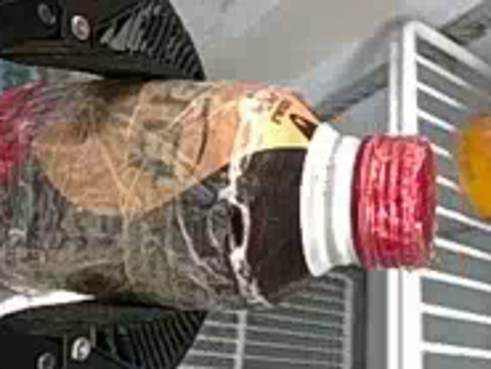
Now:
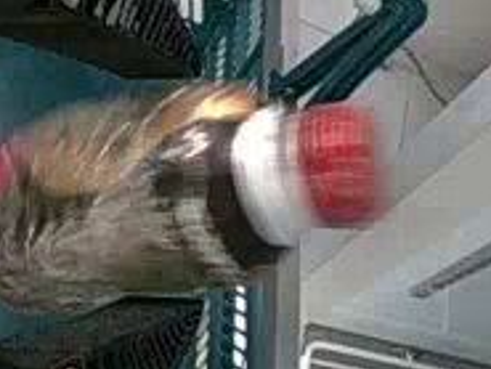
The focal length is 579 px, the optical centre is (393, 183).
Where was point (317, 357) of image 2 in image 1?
hidden
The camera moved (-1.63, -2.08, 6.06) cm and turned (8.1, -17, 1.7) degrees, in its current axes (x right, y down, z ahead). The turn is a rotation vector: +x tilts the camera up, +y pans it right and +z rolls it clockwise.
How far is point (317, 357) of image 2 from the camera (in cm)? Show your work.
Same point in image 1: hidden, so can't triangulate
Depth ≈ 60.2 cm
